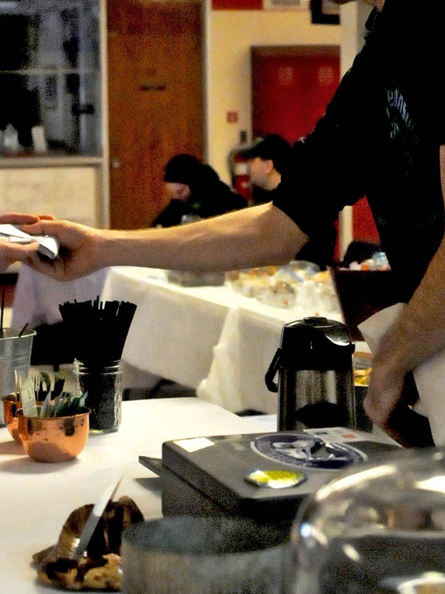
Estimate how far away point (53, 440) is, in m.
1.82
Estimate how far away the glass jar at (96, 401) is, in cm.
204.9
